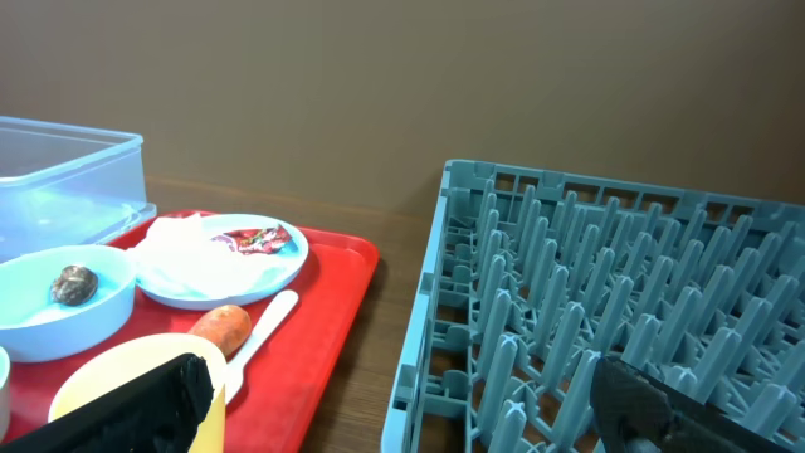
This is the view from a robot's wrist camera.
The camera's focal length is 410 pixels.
From the camera's view, which side of the gripper is the carrot on, right or left?
A: left B: right
Answer: A
To shove the red tray at x=272, y=408 toward the middle of the image, which side of it do you press on, right or left?
A: left B: right
Answer: A
Would you disagree or agree with calling it a mistake to say the carrot is right of the gripper from the camera's view?
A: agree B: disagree
Answer: A
